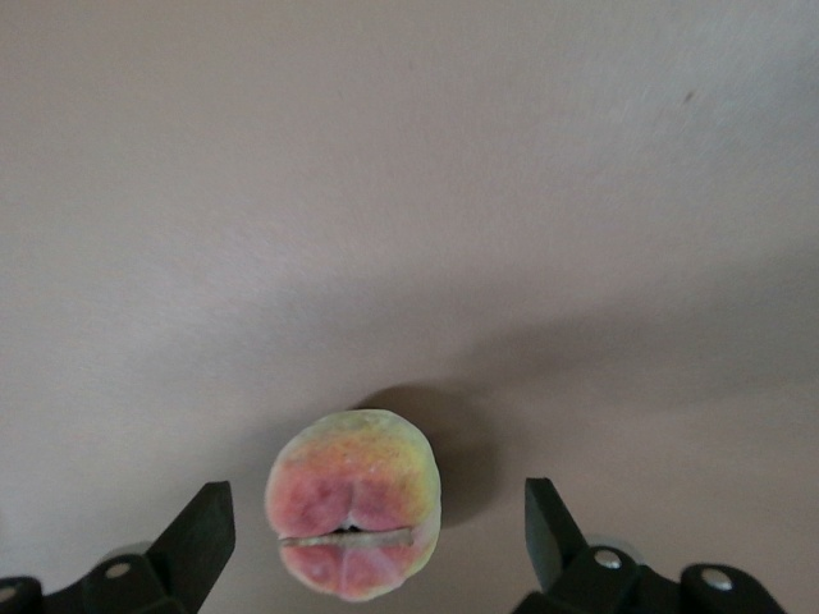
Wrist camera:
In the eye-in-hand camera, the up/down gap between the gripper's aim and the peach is 20 mm down.
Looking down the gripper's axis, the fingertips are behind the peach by 27 mm.
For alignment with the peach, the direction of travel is left.
